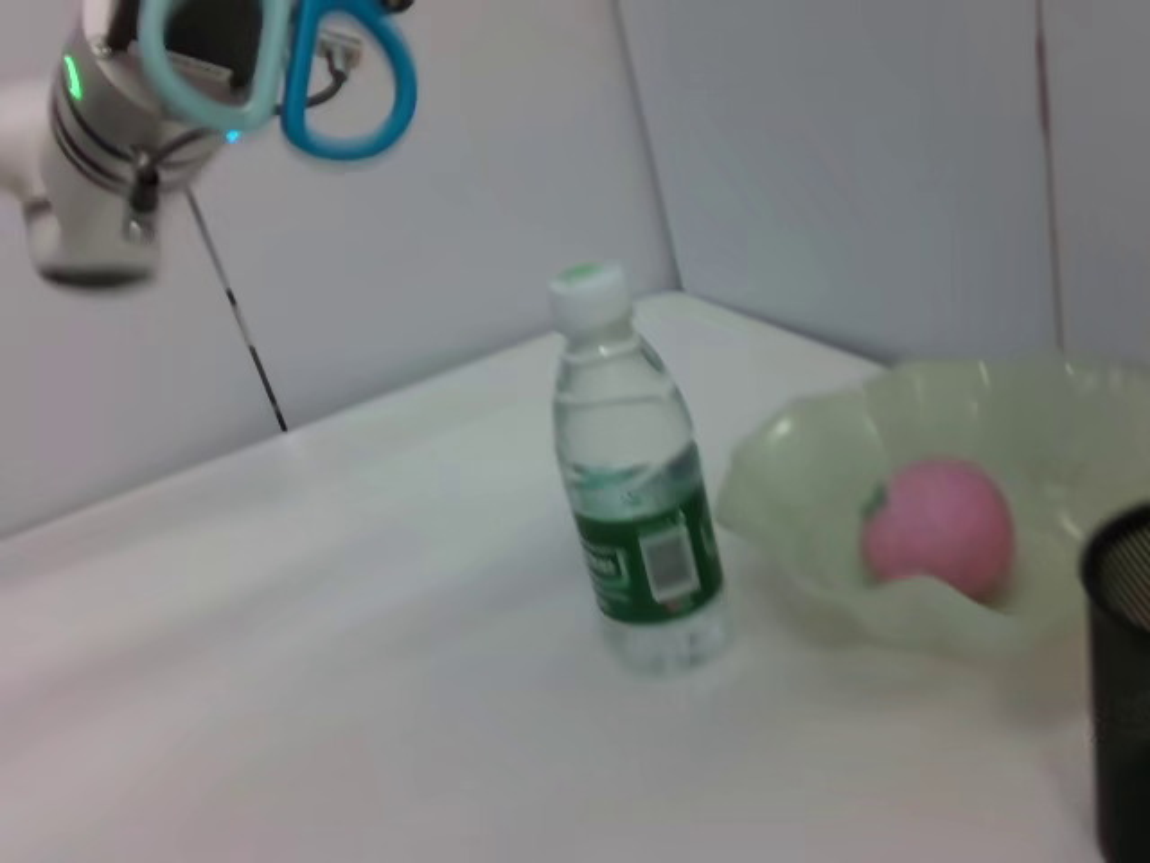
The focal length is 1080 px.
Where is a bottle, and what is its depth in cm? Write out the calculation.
Location: (624, 432)
Endpoints: (582, 269), (681, 668)
Apparent span = sqrt((681 - 582)**2 + (668 - 269)**2) = 411 px
Physical span ~ 17.9 cm
Distance from the camera = focal length * physical span / apparent span = 1080 * 17.9 / 411 = 47.0 cm
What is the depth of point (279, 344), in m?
0.846
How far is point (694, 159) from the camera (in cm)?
84.2
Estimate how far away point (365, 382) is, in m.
0.887
